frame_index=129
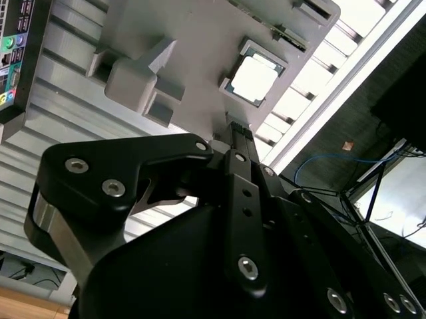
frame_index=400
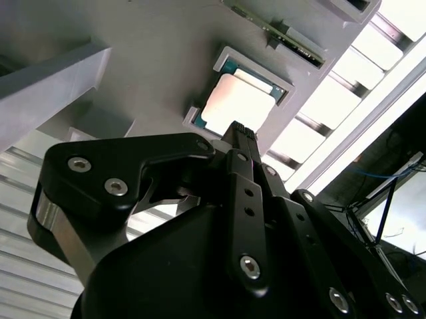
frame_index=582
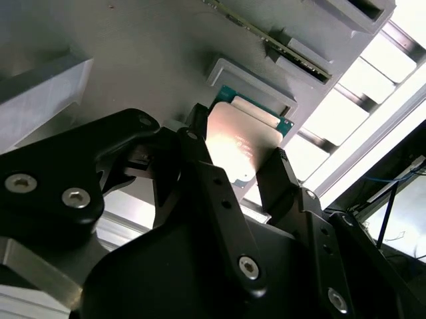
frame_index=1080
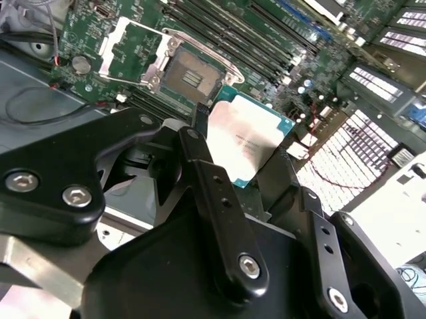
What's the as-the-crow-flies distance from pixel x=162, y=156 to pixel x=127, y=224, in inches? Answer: about 5.3 inches
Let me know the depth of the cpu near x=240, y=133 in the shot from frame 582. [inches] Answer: about 5.7 inches
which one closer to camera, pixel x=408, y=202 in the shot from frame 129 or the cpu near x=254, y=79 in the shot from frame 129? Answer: the cpu near x=254, y=79 in the shot from frame 129
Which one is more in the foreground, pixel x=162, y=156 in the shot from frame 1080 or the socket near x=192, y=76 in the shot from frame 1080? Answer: pixel x=162, y=156 in the shot from frame 1080
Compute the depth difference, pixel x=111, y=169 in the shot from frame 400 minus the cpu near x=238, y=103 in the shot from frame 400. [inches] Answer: about -4.0 inches
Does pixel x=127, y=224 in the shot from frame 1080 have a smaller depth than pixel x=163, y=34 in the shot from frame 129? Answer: yes
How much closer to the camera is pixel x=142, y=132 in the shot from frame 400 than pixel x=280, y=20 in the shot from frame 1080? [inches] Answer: 2.0 inches
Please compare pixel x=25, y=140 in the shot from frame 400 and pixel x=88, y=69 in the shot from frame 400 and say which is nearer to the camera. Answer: pixel x=88, y=69 in the shot from frame 400
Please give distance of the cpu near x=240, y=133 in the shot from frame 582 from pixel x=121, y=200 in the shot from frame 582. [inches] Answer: about 5.5 inches
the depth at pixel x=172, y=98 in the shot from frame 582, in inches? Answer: about 6.9 inches
